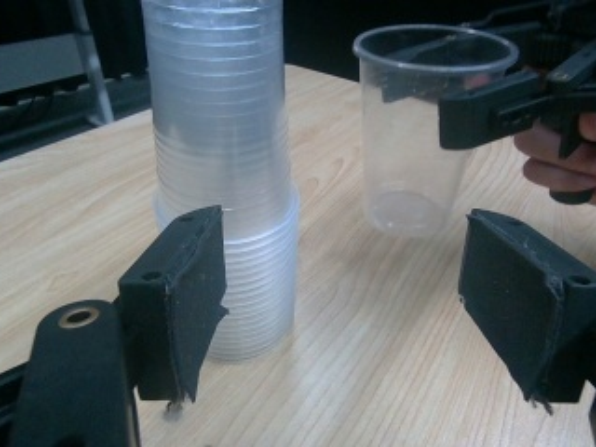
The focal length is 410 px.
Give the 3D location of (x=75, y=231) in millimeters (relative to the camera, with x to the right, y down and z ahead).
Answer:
(-173, 7, 317)

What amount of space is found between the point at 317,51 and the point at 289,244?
1.207 meters

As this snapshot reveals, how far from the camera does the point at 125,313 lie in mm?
72

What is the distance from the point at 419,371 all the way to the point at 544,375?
0.550ft

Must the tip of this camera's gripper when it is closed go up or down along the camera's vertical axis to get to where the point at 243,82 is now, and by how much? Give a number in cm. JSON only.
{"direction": "up", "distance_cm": 5.8}

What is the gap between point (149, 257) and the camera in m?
0.079

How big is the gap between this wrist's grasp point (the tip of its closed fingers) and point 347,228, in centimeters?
22.3

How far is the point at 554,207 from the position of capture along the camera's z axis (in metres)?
0.368

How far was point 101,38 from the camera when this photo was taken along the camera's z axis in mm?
2011

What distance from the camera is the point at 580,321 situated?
6.9cm

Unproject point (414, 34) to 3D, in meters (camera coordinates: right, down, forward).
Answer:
(0.061, -0.099, 0.209)

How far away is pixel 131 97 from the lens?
6.676 ft

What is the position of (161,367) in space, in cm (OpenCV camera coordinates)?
(-2.5, 2.6, 7.4)

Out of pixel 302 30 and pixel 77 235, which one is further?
pixel 302 30

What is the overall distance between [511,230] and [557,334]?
0.024m

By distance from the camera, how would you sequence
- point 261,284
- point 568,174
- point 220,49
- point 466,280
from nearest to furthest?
point 466,280
point 220,49
point 261,284
point 568,174

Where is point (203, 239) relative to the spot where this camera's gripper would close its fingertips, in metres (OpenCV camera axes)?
(-0.033, -0.004, -0.024)

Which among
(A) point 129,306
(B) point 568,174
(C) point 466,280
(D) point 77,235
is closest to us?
(A) point 129,306

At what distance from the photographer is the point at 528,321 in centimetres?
7.6

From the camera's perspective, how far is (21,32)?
5.346ft

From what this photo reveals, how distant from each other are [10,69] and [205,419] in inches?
65.36

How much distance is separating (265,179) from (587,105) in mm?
132

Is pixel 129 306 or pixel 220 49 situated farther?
pixel 220 49

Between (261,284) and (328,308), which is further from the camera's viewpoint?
(328,308)

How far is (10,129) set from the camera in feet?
5.561

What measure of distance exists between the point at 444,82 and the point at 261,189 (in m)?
0.088

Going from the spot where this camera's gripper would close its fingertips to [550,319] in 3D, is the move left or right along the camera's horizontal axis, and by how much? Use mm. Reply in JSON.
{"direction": "right", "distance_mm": 33}
